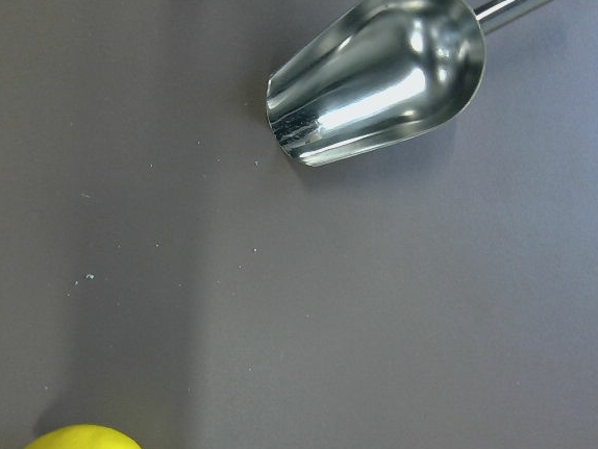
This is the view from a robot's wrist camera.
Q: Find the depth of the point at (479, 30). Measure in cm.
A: about 31 cm
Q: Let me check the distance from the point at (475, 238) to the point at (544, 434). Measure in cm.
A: about 16 cm
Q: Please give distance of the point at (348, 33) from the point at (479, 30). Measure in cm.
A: about 8 cm
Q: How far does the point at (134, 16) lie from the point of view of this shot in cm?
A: about 34 cm
